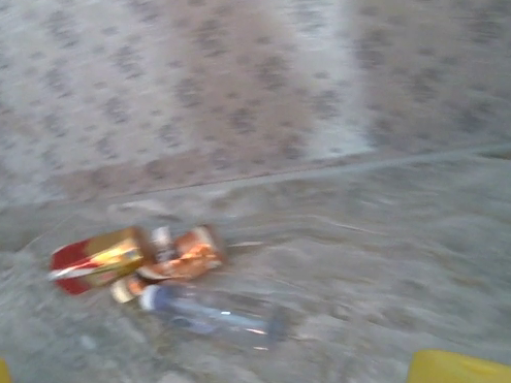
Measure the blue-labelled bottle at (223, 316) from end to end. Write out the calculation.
True size ≈ 18.6 cm
Edge pixels: (141, 297), (284, 331)
Size in pixels = √((284 - 141)² + (331 - 297)²) = 147 px
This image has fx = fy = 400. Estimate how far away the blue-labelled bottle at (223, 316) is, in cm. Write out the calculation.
Depth = focal length · true size / size in pixels = 400 · 18.6 / 147 = 50.6 cm
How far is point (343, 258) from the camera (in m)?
0.499
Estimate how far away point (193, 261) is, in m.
0.518
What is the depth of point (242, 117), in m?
0.565
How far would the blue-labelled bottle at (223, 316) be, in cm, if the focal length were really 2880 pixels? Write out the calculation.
Depth = focal length · true size / size in pixels = 2880 · 18.6 / 147 = 364.4 cm
